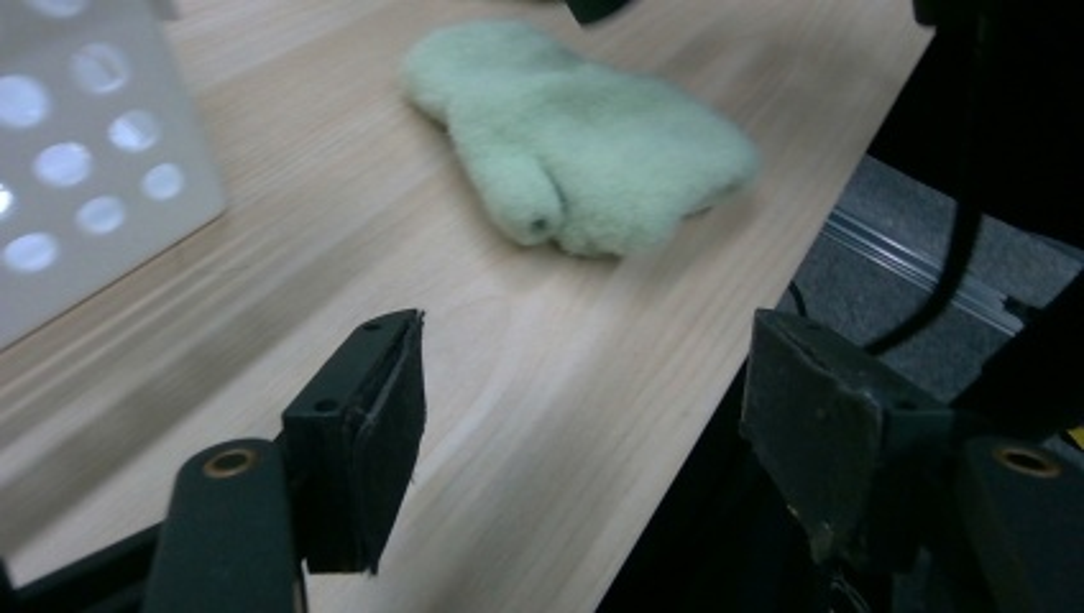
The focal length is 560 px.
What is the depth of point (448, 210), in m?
0.170
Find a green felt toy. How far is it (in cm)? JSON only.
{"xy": [599, 157], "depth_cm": 16.0}
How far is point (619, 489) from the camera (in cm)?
13.1
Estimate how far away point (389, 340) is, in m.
0.083
